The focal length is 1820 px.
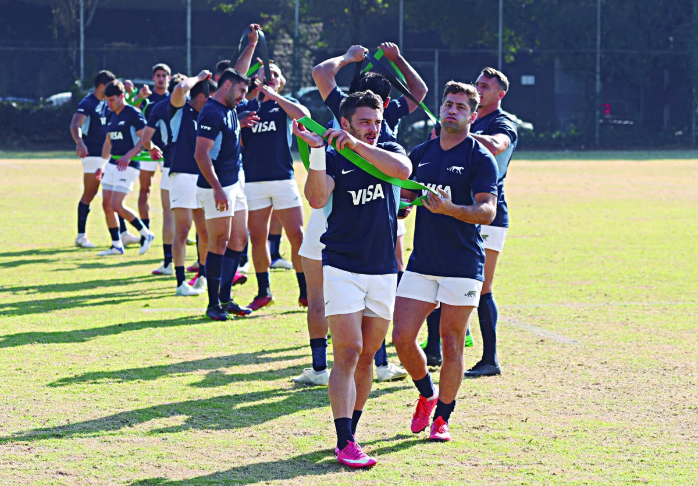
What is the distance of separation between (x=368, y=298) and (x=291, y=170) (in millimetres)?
7763

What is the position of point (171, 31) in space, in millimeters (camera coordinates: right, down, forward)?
(-7661, -9127, 78562)

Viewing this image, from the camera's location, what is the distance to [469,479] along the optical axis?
9.58 metres

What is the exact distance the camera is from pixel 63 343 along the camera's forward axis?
1590 cm

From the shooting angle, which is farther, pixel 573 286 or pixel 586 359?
pixel 573 286

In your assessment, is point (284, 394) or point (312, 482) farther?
point (284, 394)

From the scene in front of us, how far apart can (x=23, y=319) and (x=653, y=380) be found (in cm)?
678

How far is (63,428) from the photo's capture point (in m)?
11.2

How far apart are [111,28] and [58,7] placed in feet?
15.0

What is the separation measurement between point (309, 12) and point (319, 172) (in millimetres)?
69186

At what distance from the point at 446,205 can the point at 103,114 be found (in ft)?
60.4

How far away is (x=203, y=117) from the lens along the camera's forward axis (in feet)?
56.9

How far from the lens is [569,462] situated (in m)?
10.1

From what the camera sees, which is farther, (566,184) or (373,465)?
(566,184)

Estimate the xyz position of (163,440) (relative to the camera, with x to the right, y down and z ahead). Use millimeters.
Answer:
(-1103, 1170, 10812)

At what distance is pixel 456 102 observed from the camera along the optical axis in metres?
11.1

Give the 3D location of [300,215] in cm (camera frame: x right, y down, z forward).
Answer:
(-47, -26, 1766)

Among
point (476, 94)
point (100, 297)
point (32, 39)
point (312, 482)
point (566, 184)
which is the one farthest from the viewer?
point (32, 39)

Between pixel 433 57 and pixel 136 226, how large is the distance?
171 feet

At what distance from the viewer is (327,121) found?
77.4 metres

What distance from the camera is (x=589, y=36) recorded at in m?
79.2

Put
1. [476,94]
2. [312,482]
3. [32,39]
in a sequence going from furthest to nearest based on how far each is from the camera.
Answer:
[32,39]
[476,94]
[312,482]

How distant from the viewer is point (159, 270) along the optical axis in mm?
23359
